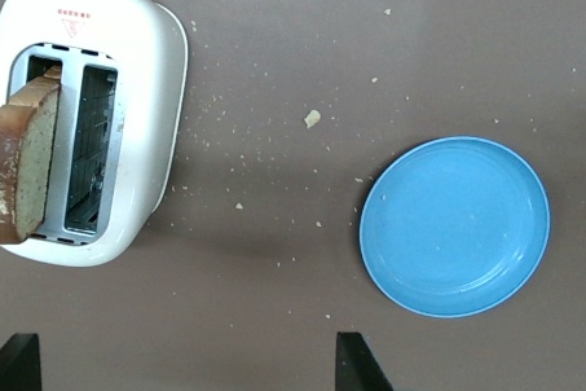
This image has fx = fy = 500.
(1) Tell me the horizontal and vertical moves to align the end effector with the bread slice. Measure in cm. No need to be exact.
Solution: left by 11 and up by 5
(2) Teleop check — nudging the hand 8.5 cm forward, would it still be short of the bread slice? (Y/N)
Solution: Y
